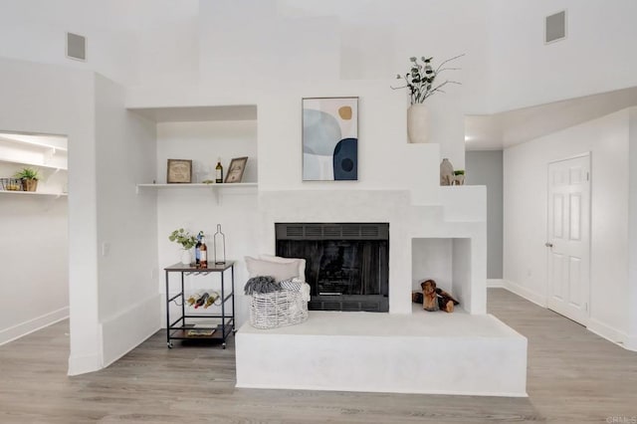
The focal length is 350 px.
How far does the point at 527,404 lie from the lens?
2.41 metres

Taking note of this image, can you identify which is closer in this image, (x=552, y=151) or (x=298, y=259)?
(x=298, y=259)

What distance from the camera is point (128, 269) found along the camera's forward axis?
3.38 metres

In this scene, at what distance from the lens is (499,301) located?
194 inches

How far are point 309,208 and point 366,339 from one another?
4.03 feet

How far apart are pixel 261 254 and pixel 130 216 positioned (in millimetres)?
1381

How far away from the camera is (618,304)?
3479mm

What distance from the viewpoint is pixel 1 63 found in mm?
2762

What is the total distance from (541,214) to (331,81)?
3554 millimetres

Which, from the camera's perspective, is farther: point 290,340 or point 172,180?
point 172,180

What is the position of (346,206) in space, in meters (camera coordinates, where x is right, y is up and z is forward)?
(0.26, 0.05, 3.15)

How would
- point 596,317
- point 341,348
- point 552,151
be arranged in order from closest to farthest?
1. point 341,348
2. point 596,317
3. point 552,151

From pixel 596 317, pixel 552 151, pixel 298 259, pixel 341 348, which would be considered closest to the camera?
pixel 341 348

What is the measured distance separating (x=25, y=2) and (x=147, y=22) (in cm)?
103

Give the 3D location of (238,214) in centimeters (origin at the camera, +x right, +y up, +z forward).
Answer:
(-88, -3, 382)

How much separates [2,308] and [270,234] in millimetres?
2920

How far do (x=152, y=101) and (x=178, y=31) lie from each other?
40.6 inches

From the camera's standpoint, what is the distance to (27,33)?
10.5ft

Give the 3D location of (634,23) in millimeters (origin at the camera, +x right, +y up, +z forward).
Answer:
(2531, 1510, 2785)

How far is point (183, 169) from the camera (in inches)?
146

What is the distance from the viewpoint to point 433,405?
2.41 metres

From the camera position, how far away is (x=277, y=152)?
10.5 ft

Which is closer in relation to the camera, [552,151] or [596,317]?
[596,317]
